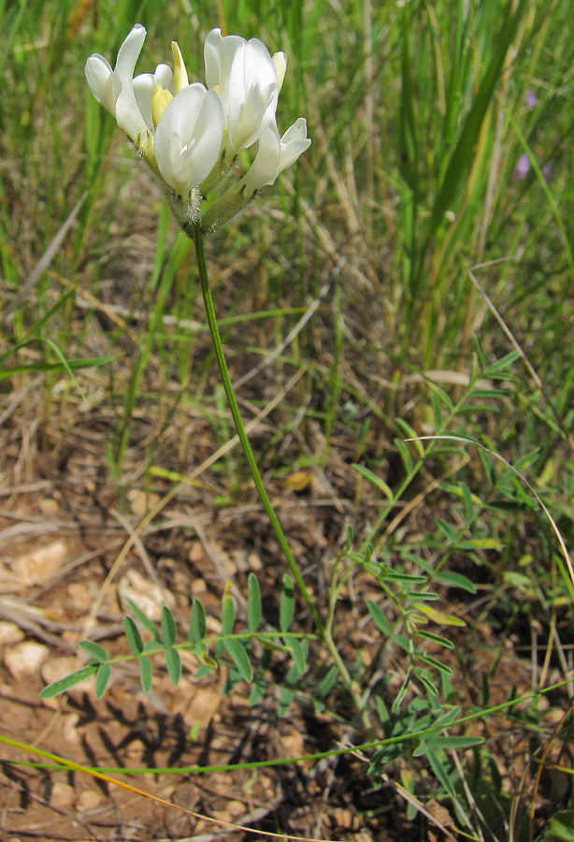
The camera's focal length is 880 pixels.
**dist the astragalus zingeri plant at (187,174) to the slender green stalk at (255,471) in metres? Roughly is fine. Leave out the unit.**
0.06

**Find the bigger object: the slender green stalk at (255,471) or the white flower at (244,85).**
slender green stalk

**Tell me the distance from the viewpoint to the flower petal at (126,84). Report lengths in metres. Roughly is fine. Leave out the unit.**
0.18

